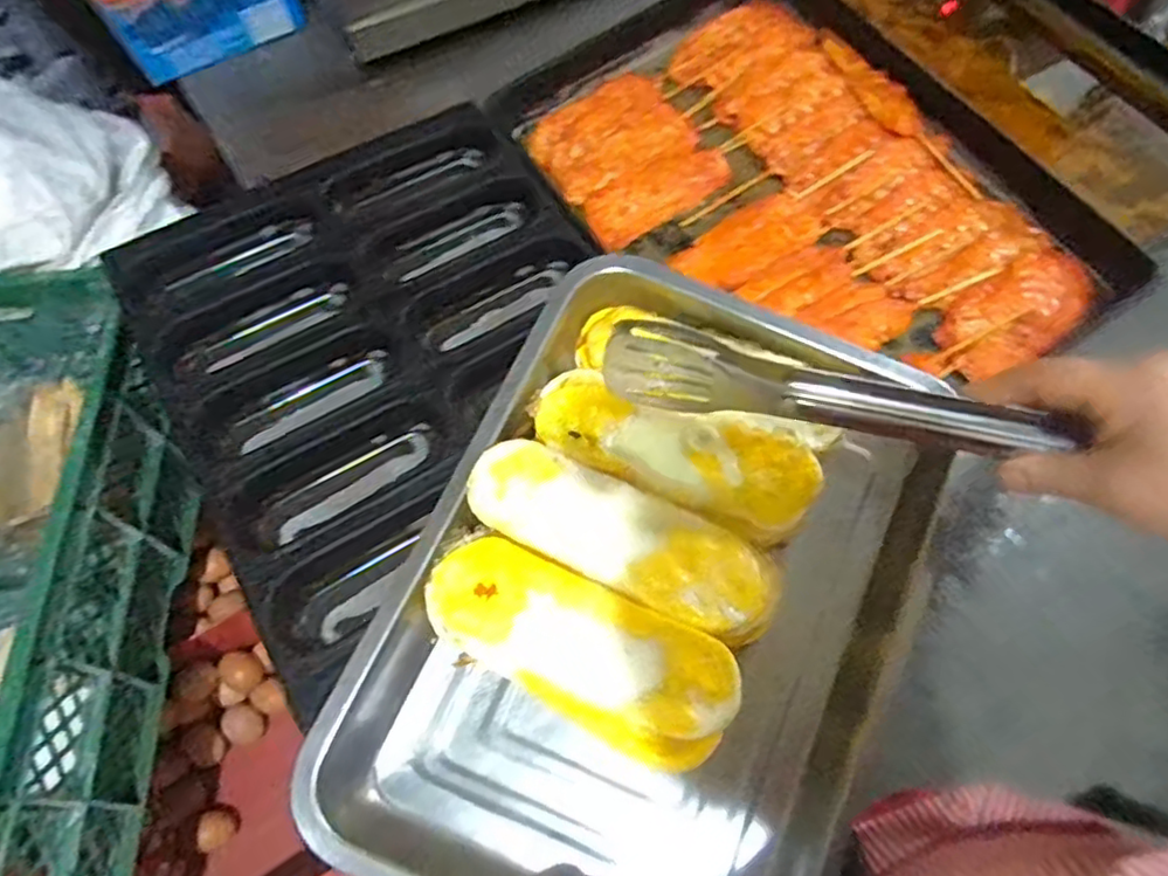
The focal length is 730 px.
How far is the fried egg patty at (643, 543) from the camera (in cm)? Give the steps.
Endpoints: (475, 464), (773, 610)
Physical span ≈ 16.8 cm
Apparent span = sqrt((773 - 475)^2 + (610 - 464)^2) = 332 px
Depth = focal length * physical span / apparent span = 730 * 16.8 / 332 = 36.9 cm
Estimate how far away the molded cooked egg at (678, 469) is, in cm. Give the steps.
Endpoints: (546, 383), (811, 507)
Physical span ≈ 15.7 cm
Apparent span = sqrt((811 - 546)^2 + (507 - 383)^2) = 293 px
Depth = focal length * physical span / apparent span = 730 * 15.7 / 293 = 39.1 cm
